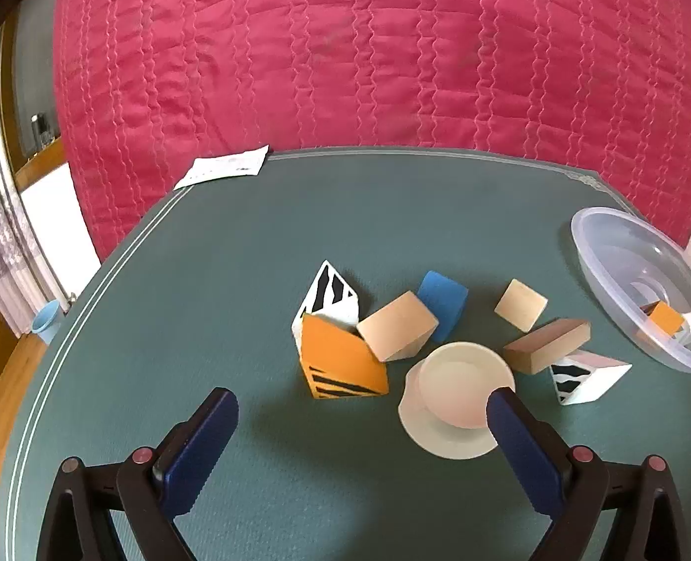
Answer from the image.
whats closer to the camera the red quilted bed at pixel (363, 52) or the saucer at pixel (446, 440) It looks like the saucer is nearer.
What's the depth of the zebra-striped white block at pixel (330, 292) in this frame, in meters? Looks like 0.175 meters.
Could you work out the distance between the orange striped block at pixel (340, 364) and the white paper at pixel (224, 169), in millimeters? Estimated: 412 millimeters.
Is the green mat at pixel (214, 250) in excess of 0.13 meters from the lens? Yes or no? Yes.
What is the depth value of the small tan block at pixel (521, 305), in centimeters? The depth is 18.2 centimeters.
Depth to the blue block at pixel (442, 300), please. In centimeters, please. Depth: 18.0 centimeters.
